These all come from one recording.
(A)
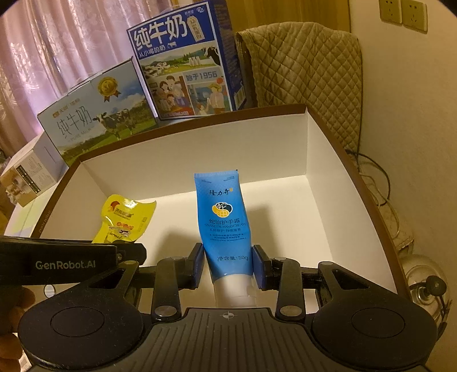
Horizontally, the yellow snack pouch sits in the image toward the left.
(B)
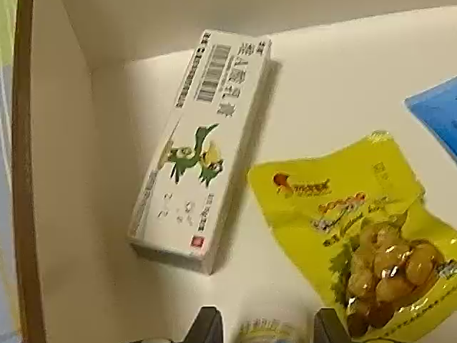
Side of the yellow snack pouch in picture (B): right.
